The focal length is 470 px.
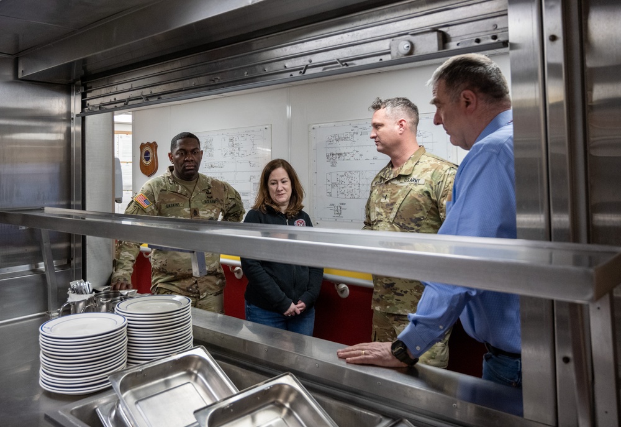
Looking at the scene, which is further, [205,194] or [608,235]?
[205,194]

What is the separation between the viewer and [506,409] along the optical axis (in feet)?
3.30

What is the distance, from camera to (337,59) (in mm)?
1300

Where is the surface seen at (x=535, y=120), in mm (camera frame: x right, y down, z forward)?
(444, -184, 919)

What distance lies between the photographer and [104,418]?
3.88ft

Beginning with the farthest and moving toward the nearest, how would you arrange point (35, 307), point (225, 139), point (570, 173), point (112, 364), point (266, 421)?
point (225, 139) → point (35, 307) → point (112, 364) → point (266, 421) → point (570, 173)

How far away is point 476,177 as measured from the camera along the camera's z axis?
1.14 meters

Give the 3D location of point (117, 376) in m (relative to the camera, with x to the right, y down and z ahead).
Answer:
(-0.51, 0.43, 1.24)

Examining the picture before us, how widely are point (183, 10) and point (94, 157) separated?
1299 millimetres

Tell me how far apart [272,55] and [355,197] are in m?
3.44

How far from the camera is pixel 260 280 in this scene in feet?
8.63

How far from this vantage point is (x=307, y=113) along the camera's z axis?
16.8 feet

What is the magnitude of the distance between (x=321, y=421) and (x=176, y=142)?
226 cm

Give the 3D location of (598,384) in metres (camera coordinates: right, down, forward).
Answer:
(0.50, 0.30, 0.81)

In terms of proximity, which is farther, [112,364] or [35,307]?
[35,307]

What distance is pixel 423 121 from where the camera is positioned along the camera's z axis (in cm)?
429

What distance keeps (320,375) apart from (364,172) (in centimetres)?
362

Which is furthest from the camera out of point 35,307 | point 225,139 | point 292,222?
point 225,139

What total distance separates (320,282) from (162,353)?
1.36 meters

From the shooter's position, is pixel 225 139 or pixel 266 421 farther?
pixel 225 139

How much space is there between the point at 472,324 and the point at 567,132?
61 centimetres

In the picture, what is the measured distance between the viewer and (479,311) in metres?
1.21

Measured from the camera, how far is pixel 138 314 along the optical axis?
4.73ft
